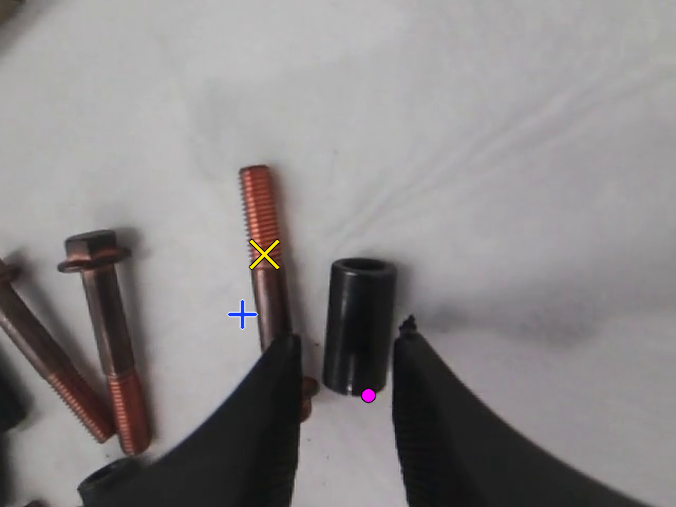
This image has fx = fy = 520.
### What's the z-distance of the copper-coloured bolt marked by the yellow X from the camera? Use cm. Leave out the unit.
14.9

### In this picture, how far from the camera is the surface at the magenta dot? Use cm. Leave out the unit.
14.3

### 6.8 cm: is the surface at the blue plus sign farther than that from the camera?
yep

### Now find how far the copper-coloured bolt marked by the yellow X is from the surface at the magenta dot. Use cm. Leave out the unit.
4.9

